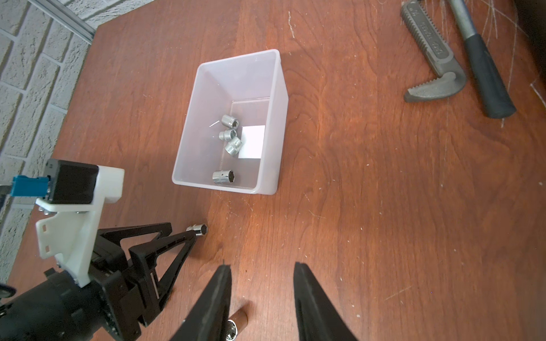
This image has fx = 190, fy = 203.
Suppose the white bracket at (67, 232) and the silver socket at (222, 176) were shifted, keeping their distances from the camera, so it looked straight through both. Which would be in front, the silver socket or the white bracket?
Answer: The white bracket.
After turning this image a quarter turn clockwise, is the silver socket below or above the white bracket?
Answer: Below.
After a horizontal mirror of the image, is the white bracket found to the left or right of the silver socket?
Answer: Right.
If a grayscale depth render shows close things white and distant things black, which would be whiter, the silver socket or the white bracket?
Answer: The white bracket.
